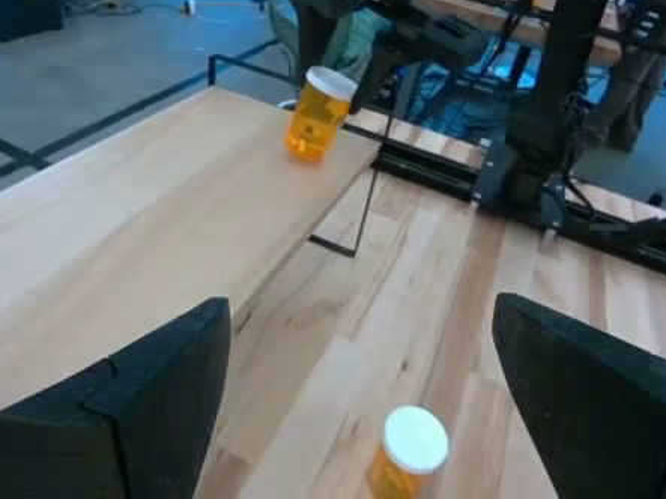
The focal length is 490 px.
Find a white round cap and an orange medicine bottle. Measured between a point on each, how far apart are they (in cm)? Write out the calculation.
White round cap: at (328, 80), depth ≈ 38.2 cm
Orange medicine bottle: at (414, 448), depth ≈ 32.0 cm
Gap in the image plane ≈ 26.8 cm
Depth gap = 38.2 − 32.0 = 6.2 cm
Straight-line distance = √(gap in the image plane² + depth gap²) = √(26.8² + 6.2²) = 27.5 cm
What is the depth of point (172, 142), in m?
0.42
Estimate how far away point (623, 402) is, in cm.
6.8
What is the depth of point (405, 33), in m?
0.33
